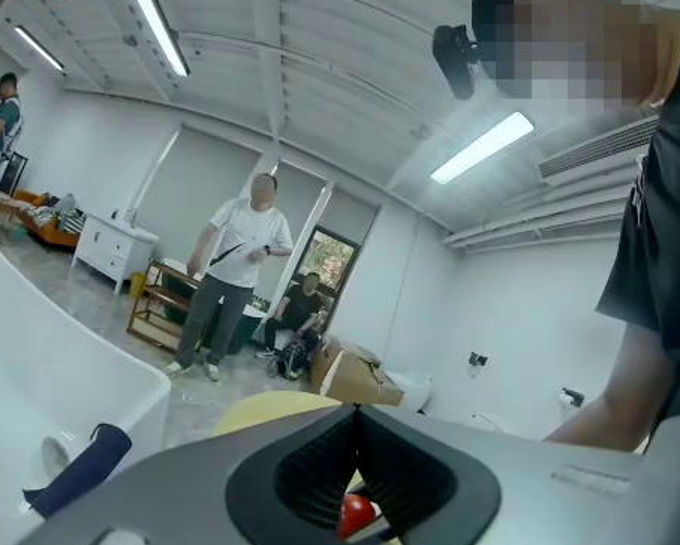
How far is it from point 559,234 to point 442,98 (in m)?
1.820

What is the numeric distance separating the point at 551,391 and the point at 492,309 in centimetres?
124.8

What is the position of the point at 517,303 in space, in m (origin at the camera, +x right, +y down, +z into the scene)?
(1.970, 0.301, 2.079)

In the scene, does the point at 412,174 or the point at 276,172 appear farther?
the point at 276,172

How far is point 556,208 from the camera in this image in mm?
1524

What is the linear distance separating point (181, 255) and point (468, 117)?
372.9cm

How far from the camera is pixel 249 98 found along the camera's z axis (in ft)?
8.282

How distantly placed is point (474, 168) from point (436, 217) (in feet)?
3.634

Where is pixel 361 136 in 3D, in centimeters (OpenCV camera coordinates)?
(24.6, -165.7, 256.7)

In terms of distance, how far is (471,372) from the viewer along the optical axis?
2.245 meters

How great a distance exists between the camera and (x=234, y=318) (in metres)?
1.794

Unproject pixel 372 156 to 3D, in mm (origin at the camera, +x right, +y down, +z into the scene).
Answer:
(409, -1546, 2842)

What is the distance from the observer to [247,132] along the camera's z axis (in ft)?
10.083

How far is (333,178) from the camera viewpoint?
10.766 feet

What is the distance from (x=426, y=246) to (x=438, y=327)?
1286 mm

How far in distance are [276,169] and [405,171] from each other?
1.879m

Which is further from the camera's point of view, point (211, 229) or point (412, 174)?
point (412, 174)

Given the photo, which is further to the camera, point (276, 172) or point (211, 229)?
point (276, 172)

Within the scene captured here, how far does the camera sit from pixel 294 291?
2986 millimetres

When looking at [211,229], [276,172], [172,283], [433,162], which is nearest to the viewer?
[211,229]

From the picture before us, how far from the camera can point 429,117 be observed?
162.1cm

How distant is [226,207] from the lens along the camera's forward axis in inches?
64.99

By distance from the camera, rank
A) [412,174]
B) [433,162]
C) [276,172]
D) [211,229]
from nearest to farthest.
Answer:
[211,229]
[433,162]
[412,174]
[276,172]
